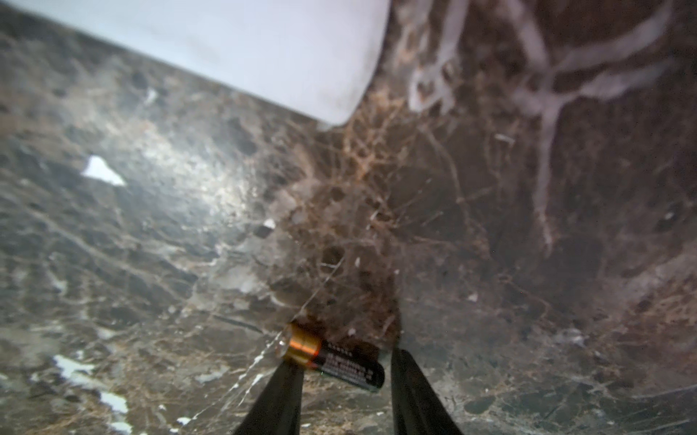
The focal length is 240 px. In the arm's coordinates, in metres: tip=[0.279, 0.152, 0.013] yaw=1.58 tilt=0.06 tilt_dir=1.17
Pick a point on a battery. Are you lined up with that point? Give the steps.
Battery: at (301, 346)
Spot straight below the gripper: (343, 365)
Gap right in the image ≈ -0.014 m
Gap up in the image ≈ 0.016 m
Image right, in the arm's axes = (cos(yaw), sin(yaw)) = (cos(1.58), sin(1.58)) = (-0.009, 1.000)
Image up, in the arm's axes = (-sin(yaw), cos(yaw)) = (-1.000, -0.009)
Move = gap right * image right + gap up * image up = -0.014 * (-0.009, 1.000) + 0.016 * (-1.000, -0.009) = (-0.016, -0.014) m
Goal = tip + move = (0.279, 0.152) + (-0.016, -0.014) = (0.263, 0.138) m
Distance to move = sqrt((-0.016)^2 + (-0.014)^2) = 0.021 m
Lined up (within 0.02 m)? 0.021 >= 0.02, so no
